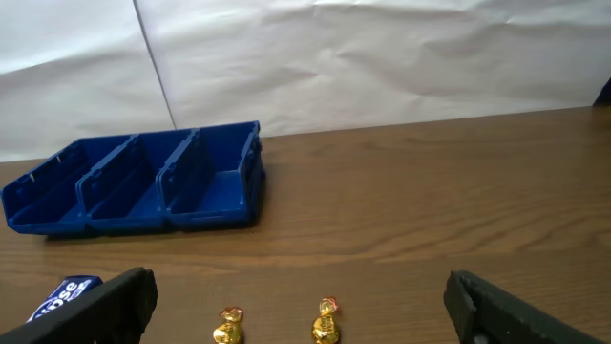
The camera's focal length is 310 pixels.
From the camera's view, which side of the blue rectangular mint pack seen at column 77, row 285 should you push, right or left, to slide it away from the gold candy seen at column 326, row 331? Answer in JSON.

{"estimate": "right"}

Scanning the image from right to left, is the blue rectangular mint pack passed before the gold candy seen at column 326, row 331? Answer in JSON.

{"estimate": "no"}

